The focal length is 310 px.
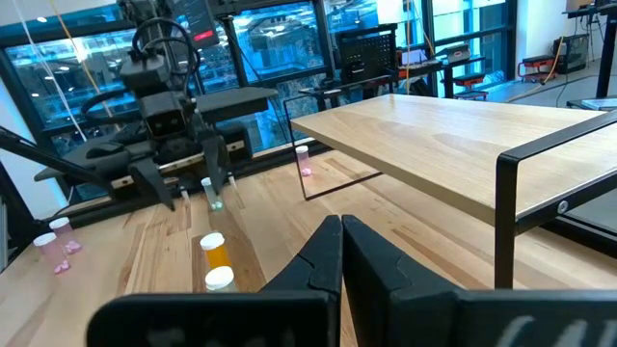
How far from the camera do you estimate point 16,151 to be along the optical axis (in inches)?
22.36

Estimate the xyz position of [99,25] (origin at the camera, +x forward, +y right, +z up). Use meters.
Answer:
(2.673, -1.870, 1.299)

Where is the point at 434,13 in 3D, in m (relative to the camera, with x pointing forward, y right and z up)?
(3.594, 1.385, 1.874)

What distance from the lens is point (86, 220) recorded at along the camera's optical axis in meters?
0.646

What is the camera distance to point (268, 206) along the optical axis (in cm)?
56.6

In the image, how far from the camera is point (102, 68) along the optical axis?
9.159 ft

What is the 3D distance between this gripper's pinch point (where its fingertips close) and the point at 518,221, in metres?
0.114

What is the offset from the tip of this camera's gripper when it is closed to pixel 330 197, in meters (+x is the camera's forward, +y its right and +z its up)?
(0.446, 0.016, -0.021)

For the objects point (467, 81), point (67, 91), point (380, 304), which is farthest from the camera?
point (467, 81)

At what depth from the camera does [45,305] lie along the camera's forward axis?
412 mm

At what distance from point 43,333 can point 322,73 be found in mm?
3410

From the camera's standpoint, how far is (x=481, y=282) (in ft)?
1.019

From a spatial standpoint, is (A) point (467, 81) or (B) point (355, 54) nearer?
(B) point (355, 54)

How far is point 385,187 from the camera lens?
0.545 meters

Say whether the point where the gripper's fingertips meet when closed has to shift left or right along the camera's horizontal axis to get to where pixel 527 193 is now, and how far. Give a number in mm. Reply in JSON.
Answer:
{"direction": "right", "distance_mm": 116}

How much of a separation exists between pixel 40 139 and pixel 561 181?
3.675 meters

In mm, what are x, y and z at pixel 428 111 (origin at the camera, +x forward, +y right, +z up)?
(379, 138, 78)

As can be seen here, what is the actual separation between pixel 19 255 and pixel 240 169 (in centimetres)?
43.9

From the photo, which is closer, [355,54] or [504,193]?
[504,193]

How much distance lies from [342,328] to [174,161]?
0.281m

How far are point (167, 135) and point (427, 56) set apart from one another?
11.008ft

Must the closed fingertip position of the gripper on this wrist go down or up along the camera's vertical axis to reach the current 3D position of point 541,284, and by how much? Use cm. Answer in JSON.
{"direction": "down", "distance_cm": 8.6}

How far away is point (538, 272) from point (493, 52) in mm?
4473

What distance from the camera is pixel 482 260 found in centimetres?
33.8

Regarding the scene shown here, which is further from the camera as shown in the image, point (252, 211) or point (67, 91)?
point (67, 91)

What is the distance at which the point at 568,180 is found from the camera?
190mm

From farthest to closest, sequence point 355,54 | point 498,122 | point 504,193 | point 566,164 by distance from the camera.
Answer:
point 355,54
point 498,122
point 566,164
point 504,193
